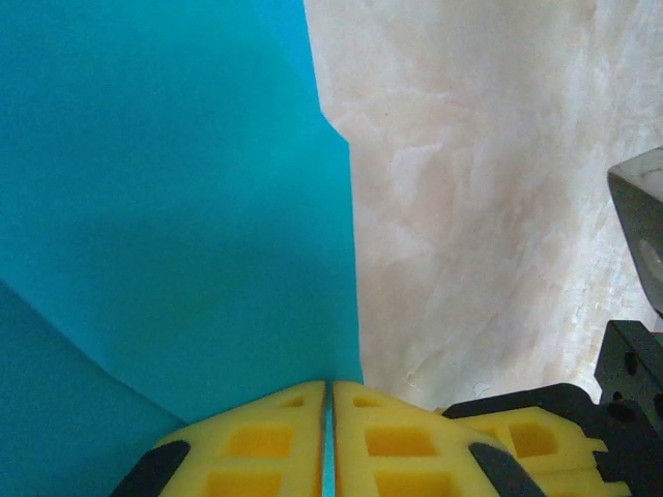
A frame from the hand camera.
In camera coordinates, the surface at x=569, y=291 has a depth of 21.5 centimetres.
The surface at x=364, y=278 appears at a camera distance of 9.8 centimetres.
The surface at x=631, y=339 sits 11.8 centimetres from the camera.
